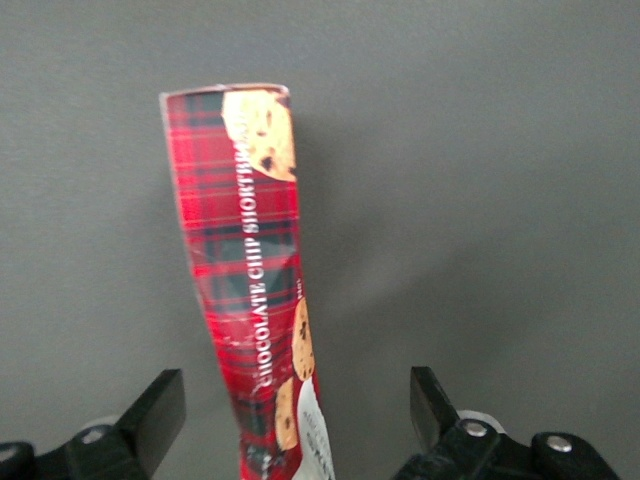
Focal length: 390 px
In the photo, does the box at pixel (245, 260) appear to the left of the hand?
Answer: yes
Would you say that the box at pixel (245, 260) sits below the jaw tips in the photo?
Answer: no
